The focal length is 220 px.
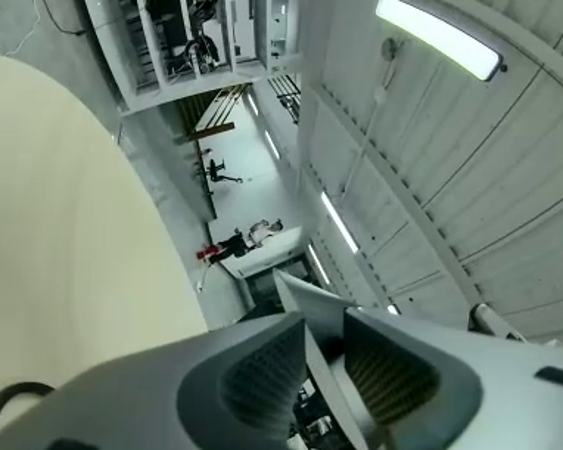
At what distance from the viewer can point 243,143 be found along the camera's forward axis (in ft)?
14.944

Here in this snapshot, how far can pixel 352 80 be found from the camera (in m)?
2.789

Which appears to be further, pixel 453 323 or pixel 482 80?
pixel 453 323

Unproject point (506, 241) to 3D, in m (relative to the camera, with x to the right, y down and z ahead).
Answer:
(1.793, 0.183, 1.265)

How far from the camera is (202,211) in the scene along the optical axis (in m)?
4.847

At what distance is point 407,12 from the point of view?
1136 millimetres

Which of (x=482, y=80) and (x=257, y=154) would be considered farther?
(x=257, y=154)

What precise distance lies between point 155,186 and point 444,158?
136.30 inches

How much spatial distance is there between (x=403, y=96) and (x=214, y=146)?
148.04 inches

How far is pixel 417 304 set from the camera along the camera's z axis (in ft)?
8.722

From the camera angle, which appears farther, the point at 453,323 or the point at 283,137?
the point at 283,137

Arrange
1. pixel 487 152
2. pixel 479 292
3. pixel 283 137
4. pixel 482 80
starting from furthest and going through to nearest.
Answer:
pixel 283 137 → pixel 479 292 → pixel 487 152 → pixel 482 80

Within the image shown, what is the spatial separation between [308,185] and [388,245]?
2.222 meters

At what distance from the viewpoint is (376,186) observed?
2954 mm

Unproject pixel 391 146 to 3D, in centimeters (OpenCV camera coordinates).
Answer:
(134.1, -96.6, 242.9)

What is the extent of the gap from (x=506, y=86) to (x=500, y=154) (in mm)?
523

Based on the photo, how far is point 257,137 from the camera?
4.545 m

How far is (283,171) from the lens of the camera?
4682 millimetres

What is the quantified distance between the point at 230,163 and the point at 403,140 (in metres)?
3.459

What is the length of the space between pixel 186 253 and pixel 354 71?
12.291 feet

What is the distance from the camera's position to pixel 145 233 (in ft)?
2.388

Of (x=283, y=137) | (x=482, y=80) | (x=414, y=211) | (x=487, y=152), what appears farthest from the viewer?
(x=283, y=137)

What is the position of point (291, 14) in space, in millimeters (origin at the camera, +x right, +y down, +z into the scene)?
(2, -2313, 1868)
